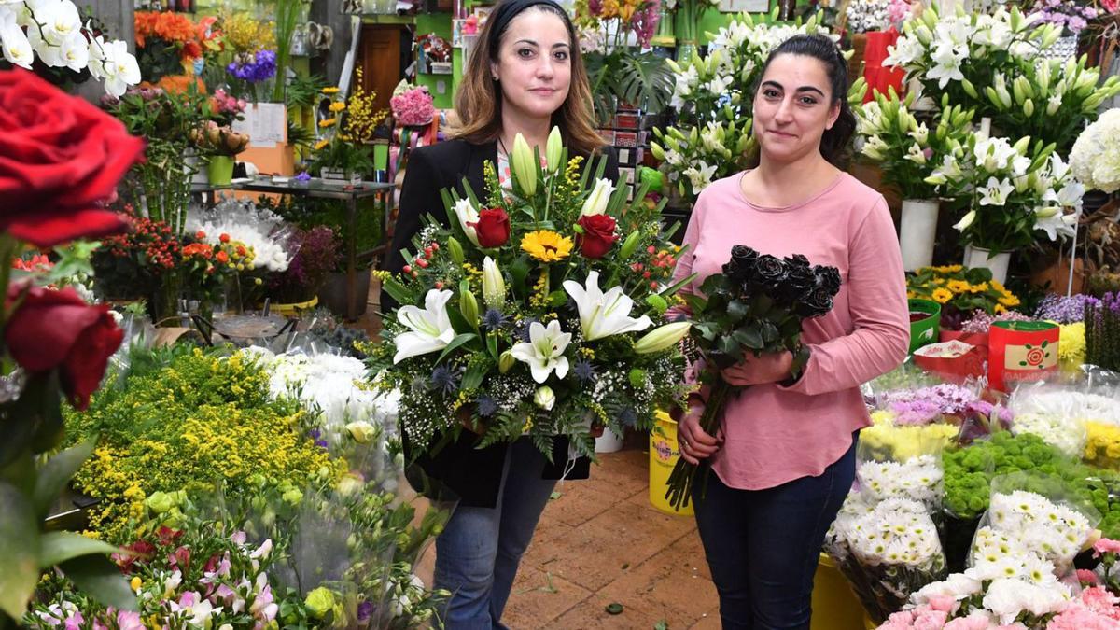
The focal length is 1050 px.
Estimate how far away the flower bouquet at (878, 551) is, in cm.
237.3
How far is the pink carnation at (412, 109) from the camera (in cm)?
678.5
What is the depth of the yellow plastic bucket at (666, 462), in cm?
393.6
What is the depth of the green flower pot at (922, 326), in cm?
362.7
